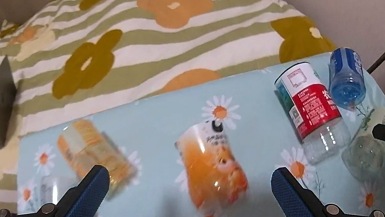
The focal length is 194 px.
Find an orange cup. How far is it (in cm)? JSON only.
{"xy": [213, 168], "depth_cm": 17.2}
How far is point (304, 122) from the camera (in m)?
0.208
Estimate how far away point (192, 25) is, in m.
0.630
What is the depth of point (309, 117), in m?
0.201
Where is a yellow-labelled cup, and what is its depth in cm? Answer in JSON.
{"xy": [88, 152], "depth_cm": 18.4}
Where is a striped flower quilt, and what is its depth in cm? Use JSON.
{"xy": [129, 30], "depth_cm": 57.9}
